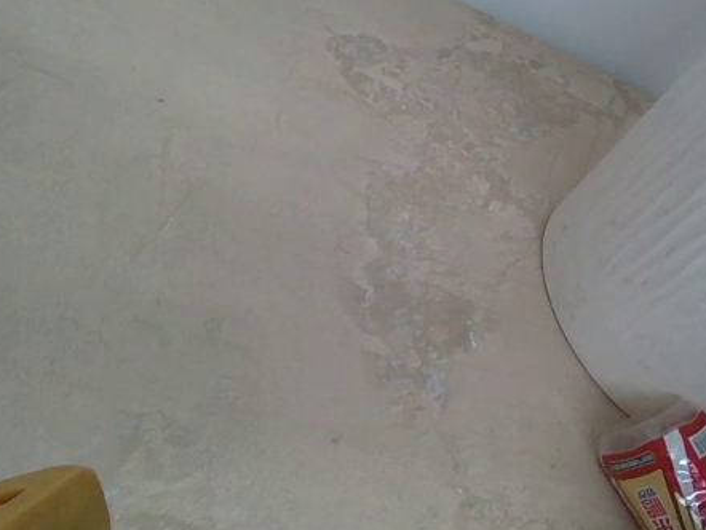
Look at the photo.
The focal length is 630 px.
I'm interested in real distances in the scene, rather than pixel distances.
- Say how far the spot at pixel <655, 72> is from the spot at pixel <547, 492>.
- 50.4 cm.
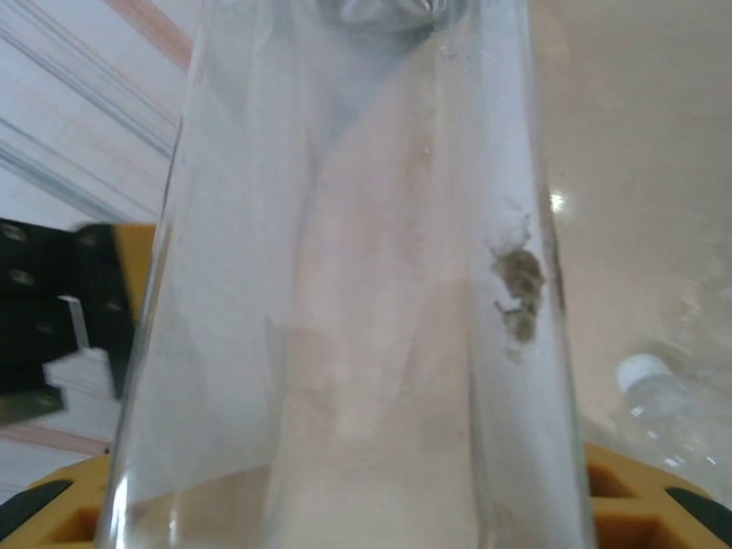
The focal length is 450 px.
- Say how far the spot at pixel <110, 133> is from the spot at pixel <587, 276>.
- 54.8 cm.
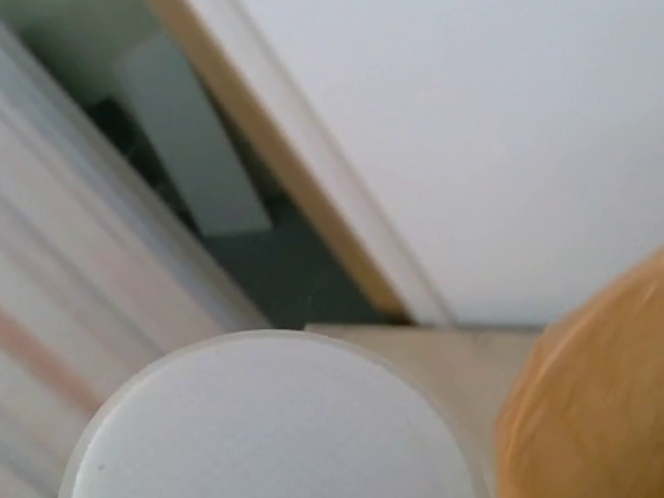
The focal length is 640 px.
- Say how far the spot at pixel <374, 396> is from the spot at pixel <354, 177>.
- 68.6 cm.
